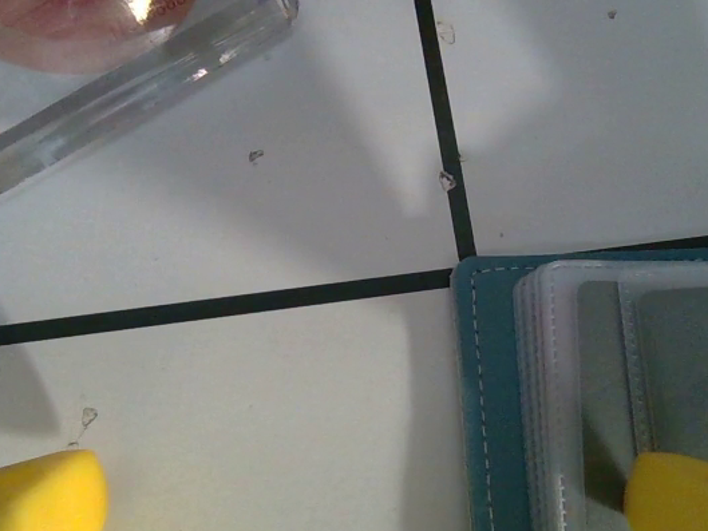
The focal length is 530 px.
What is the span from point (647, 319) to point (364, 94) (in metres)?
0.074

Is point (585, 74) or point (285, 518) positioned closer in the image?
point (285, 518)

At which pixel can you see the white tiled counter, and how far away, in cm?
(226, 230), 11.0 cm

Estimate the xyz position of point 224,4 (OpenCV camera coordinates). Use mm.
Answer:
(-26, -53, 110)

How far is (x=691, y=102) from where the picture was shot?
0.121m

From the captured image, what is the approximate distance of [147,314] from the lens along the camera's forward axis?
0.347ft

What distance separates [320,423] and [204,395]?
0.077ft

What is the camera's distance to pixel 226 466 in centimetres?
10.1

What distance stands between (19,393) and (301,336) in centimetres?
5.6

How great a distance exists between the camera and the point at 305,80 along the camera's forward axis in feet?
0.385

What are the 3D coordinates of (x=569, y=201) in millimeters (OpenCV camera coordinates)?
(47, -14, 115)

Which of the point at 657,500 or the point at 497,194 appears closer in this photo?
the point at 657,500

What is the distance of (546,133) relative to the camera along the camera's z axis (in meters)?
0.118

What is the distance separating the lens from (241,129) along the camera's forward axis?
0.376 feet

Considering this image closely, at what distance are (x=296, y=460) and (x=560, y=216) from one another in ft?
0.246

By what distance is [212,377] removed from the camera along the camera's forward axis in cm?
10.4

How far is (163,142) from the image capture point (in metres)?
0.113

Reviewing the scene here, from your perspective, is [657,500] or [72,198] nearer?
[657,500]
